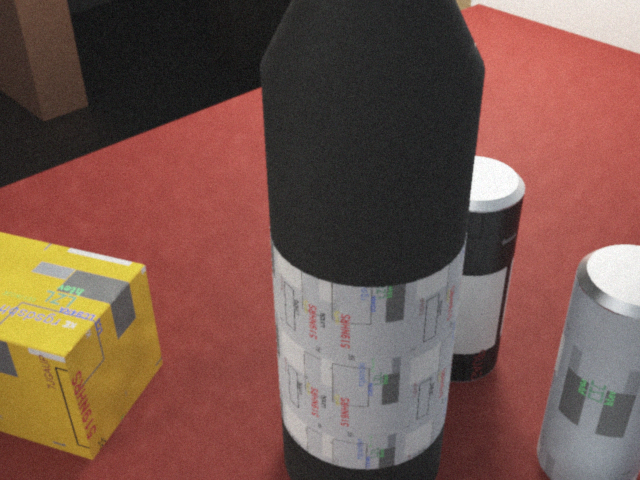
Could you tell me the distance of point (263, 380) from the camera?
49.3cm

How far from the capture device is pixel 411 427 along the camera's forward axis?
37.9cm

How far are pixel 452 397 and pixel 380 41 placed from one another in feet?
0.887

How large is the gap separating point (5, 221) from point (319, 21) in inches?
17.51

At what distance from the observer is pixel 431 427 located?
39.3 centimetres

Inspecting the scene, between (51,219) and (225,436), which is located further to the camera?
(51,219)

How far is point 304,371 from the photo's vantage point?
366 mm

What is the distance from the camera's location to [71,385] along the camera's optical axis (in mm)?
410

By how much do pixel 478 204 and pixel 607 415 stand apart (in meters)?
0.120

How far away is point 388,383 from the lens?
0.355 m

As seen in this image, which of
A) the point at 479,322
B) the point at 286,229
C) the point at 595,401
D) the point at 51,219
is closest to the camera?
the point at 286,229

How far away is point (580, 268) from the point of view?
36.8cm

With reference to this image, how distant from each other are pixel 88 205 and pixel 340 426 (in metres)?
0.366

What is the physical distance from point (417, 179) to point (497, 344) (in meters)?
0.217

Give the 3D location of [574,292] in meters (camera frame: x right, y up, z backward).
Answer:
(0.118, -0.024, -0.369)

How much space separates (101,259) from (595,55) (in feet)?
2.130

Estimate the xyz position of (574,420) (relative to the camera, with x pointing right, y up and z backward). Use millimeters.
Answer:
(125, -89, -392)

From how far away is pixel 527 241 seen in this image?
1.994 feet

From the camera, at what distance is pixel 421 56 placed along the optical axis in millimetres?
277

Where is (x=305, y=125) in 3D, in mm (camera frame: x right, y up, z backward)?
(-5, 42, -288)

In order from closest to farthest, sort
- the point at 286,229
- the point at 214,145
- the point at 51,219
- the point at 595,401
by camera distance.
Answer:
the point at 286,229, the point at 595,401, the point at 51,219, the point at 214,145

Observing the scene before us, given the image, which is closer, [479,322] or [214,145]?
[479,322]
